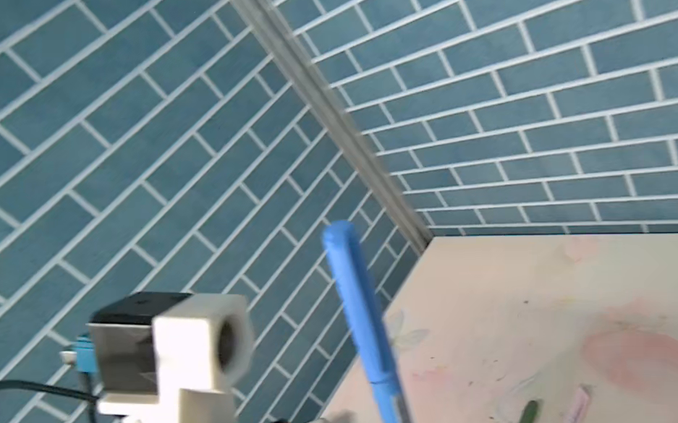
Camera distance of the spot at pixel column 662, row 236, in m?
0.561 metres.
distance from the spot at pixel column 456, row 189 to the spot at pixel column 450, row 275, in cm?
13.4 centimetres.
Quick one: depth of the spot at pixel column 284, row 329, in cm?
80.4 centimetres.
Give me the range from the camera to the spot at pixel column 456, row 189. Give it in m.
0.805 metres.
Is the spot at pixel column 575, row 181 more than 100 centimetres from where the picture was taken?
No.
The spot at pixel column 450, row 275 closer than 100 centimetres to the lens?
Yes.
